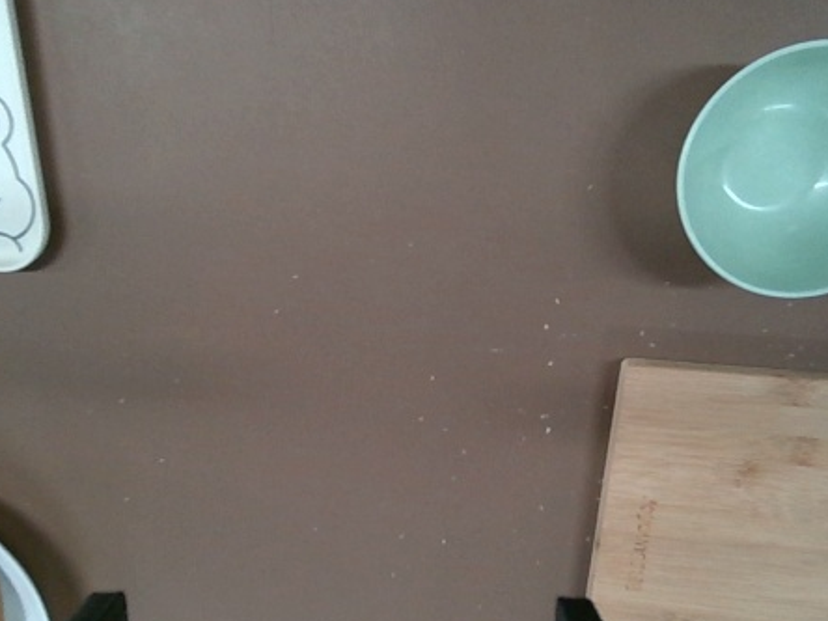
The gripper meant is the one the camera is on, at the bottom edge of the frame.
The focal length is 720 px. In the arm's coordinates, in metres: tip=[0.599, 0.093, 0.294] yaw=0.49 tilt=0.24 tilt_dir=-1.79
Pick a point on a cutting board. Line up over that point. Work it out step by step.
Cutting board: pixel (791, 562)
Going straight down, the gripper lands at: (448, 308)
Offset right in the picture ≈ 0.217 m
Offset up in the picture ≈ -0.153 m
Picture right, in the arm's axes = (cos(yaw), sin(yaw)) = (cos(0.49), sin(0.49)) = (0.882, 0.471)
Picture up, in the arm's axes = (-sin(yaw), cos(yaw)) = (-0.471, 0.882)
Move = offset right · picture right + offset up · picture up = 0.217 · (0.882, 0.471) + (-0.153) · (-0.471, 0.882) = (0.263, -0.033) m
New position = tip + move = (0.599, 0.093) + (0.263, -0.033) = (0.862, 0.060) m
Distance to move = √(0.263² + (-0.033)²) = 0.265 m
Lined up to begin with (within 0.02 m)? 0.265 ≥ 0.02, so no
